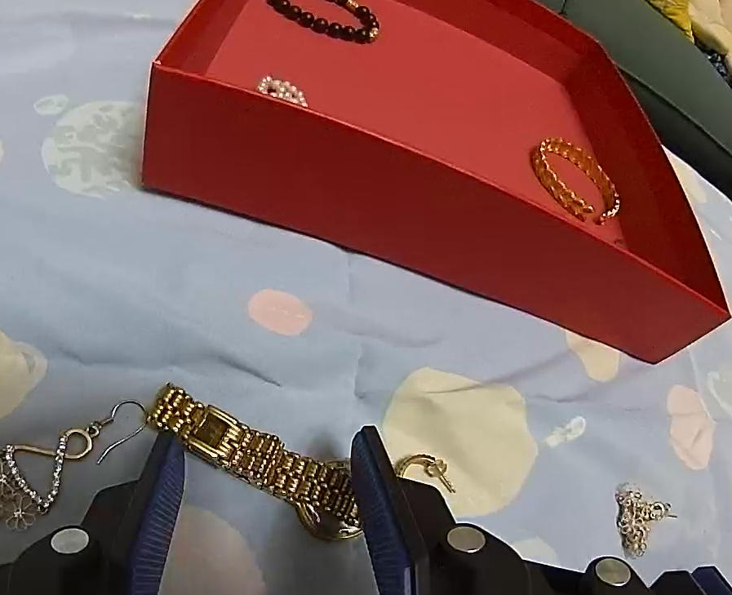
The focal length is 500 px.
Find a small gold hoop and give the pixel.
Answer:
(431,468)

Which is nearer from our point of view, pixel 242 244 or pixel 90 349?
pixel 90 349

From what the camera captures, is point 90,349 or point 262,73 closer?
point 90,349

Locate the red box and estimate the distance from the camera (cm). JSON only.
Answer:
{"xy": [398, 197], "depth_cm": 14.9}

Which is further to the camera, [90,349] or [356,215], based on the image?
[356,215]

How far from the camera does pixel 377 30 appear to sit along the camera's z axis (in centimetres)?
26.4

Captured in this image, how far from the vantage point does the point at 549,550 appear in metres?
0.145

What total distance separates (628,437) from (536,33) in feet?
0.915

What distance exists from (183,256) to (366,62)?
6.33 inches

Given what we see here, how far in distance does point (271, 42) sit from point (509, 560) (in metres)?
0.235

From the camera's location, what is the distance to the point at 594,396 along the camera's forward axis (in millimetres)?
187

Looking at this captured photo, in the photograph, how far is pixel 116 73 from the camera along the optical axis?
0.177 m

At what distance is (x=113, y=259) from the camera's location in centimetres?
13.7

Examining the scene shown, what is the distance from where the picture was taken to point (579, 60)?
329 mm

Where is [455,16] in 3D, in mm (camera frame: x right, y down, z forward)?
(71, -196, 315)

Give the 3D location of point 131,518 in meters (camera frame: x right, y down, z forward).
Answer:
(-0.040, 0.039, 0.076)

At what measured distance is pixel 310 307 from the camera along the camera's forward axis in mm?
155

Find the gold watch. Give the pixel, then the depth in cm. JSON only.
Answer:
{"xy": [259, 458], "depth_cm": 12.2}

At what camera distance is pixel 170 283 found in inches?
5.52

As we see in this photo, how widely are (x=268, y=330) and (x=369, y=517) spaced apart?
0.065 meters
